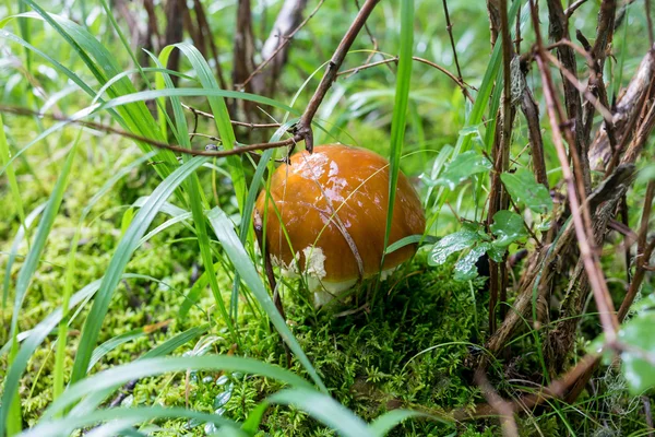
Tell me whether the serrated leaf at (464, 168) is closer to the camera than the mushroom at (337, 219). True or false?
True

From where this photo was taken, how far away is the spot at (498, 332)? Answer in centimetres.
38.3 centimetres

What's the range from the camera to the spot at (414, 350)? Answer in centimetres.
41.0 centimetres

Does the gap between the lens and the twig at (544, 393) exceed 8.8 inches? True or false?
True

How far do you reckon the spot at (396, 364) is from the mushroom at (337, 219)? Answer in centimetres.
8.4 centimetres

